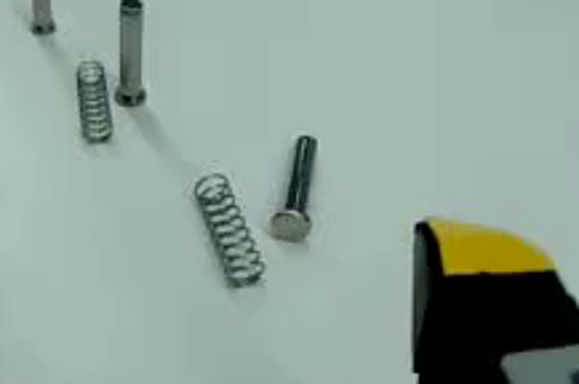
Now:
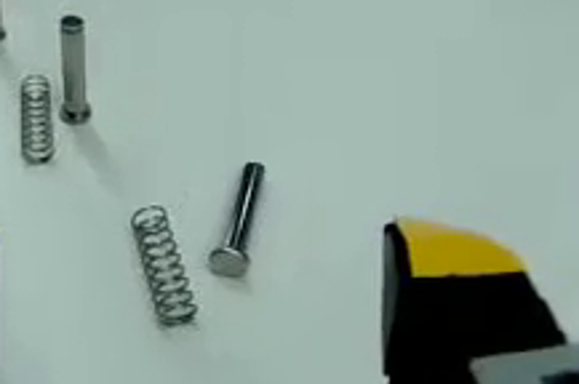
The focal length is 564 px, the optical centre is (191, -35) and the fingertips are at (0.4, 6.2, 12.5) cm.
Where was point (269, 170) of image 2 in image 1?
[320, 143]
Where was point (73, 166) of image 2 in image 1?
[131, 145]
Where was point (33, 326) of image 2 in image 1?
[88, 298]
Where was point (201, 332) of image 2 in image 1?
[265, 294]
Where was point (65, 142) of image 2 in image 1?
[122, 123]
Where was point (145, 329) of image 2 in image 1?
[211, 292]
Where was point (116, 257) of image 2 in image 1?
[178, 226]
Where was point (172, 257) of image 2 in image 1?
[237, 221]
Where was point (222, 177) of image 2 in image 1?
[276, 152]
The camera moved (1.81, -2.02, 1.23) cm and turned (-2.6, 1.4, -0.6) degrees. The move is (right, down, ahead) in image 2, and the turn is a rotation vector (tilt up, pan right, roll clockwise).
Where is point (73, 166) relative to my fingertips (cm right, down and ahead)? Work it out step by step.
Match in image 1: (131, 145)
Lens distortion: too large to triangulate
Estimated depth ≈ 24.9 cm
Right of the camera ≈ -5.5 cm
Down from the camera ≈ 9.4 cm
Offset = (right, down, depth) - fingertips = (-5.5, 9.4, 24.9) - (0.4, 6.2, 12.5) = (-5.9, 3.2, 12.4) cm
Between the fingers? no
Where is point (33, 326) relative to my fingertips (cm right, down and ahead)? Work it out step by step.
Match in image 1: (88, 298)
Lens distortion: too large to triangulate
Estimated depth ≈ 17.2 cm
Right of the camera ≈ -5.9 cm
Down from the camera ≈ 13.4 cm
Offset = (right, down, depth) - fingertips = (-5.9, 13.4, 17.2) - (0.4, 6.2, 12.5) = (-6.3, 7.2, 4.7) cm
Between the fingers? no
